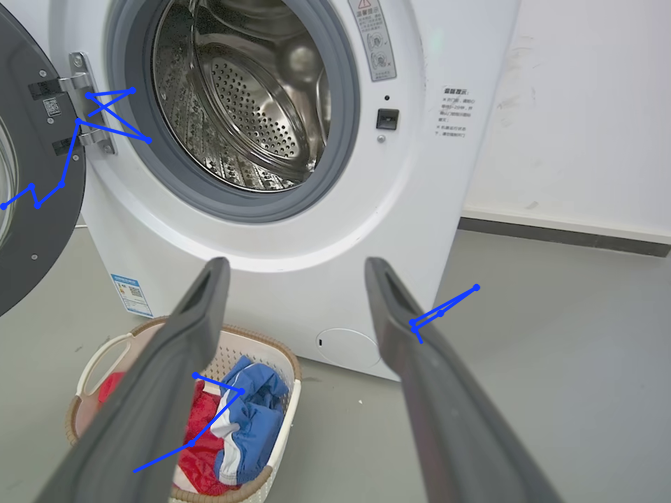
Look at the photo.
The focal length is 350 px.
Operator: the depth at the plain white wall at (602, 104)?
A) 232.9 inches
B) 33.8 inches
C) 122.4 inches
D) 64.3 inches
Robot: B)
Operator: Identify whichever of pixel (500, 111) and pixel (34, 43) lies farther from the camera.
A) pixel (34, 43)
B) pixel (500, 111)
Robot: B)
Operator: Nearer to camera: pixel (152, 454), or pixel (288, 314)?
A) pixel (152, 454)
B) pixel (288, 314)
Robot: A)
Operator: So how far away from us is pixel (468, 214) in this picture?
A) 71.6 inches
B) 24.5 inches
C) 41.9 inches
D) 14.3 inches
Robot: C)
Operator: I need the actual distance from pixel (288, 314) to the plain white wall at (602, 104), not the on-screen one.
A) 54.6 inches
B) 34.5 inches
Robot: B)
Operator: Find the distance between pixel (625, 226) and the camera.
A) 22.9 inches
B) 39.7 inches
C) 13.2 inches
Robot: B)
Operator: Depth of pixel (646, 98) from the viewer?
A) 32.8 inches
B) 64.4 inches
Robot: A)
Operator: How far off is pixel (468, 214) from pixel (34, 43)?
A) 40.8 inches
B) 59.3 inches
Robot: A)
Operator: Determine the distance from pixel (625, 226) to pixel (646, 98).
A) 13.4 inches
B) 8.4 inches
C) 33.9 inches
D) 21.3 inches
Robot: A)
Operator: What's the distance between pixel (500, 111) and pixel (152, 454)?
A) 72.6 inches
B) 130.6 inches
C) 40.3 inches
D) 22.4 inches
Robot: C)
